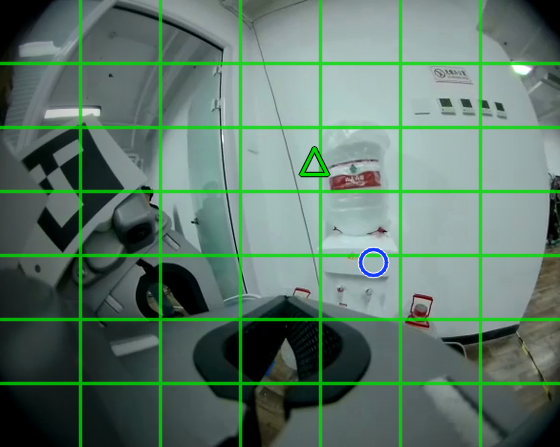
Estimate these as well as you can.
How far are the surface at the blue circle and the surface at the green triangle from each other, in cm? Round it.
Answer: about 60 centimeters
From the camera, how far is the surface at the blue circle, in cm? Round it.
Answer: about 44 centimeters
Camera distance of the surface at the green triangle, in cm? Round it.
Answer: about 76 centimeters
